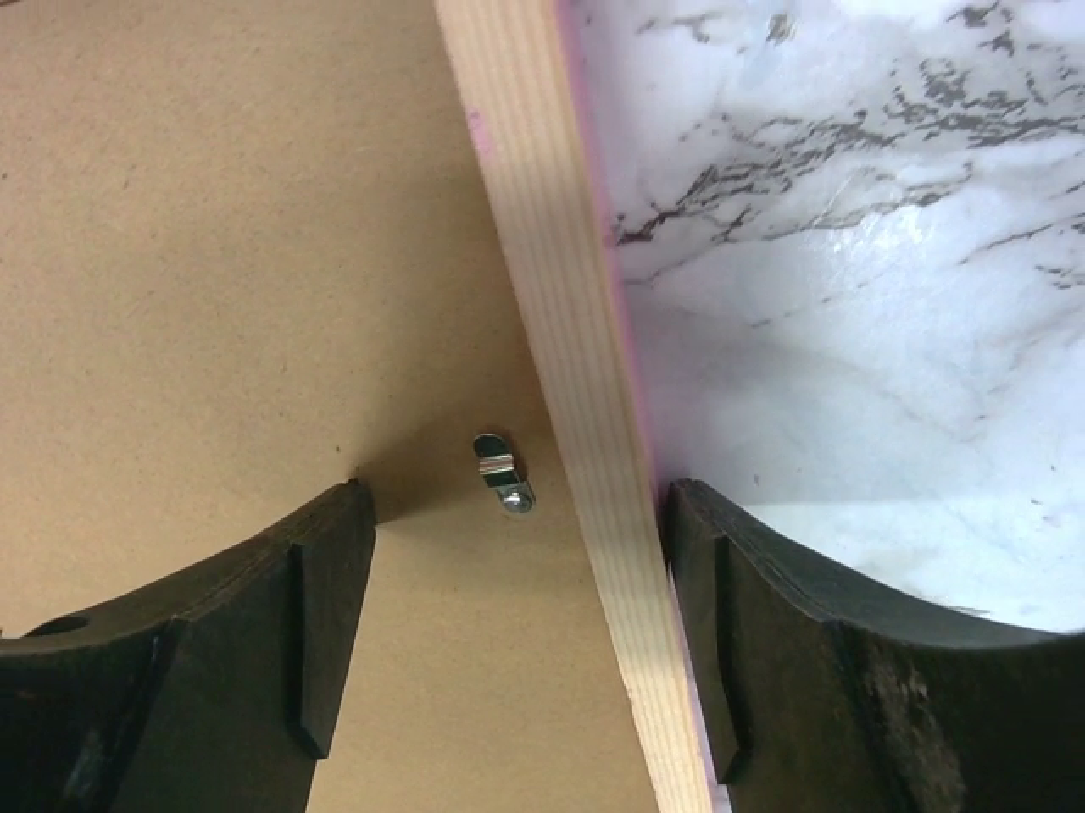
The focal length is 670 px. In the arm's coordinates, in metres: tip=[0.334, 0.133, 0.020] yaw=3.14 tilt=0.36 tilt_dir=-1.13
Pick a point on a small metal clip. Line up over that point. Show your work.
Small metal clip: pixel (499, 470)
Spot straight below the gripper: (519, 498)
Gap right in the picture ≈ -0.004 m
Gap up in the picture ≈ 0.009 m
Picture right, in the arm's axes = (cos(yaw), sin(yaw)) = (cos(3.14), sin(3.14)) = (-1.000, 0.002)
Picture up, in the arm's axes = (-sin(yaw), cos(yaw)) = (-0.002, -1.000)
Move = gap right × picture right + gap up × picture up = -0.004 × (-1.000, 0.002) + 0.009 × (-0.002, -1.000) = (0.004, -0.009) m
New position = tip + move = (0.334, 0.133) + (0.004, -0.009) = (0.338, 0.124) m
Distance to move = √(0.004² + (-0.009)²) = 0.010 m
Lined up to begin with (within 0.02 m)? 0.010 < 0.02, so yes
